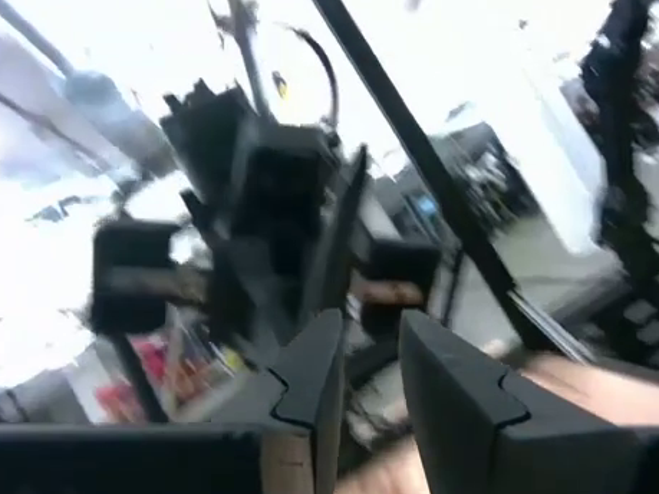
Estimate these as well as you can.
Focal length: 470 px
how far away is the spot at (527,152) from the camera in this shot
A rough figure will do.
Answer: Looking through the camera, the spot at (527,152) is about 3.6 metres away.
So how far away from us is the spot at (411,20) in this picture? A rough figure will do.
Answer: In camera coordinates, the spot at (411,20) has a depth of 3.6 metres.
Need depth of the spot at (534,65) from the camera. A rough figure will do.
Answer: The camera is separated from the spot at (534,65) by 3.5 metres.
Find the distance between the spot at (566,204) and the camera. A rough figure will do.
Answer: The spot at (566,204) has a depth from the camera of 3.5 metres.
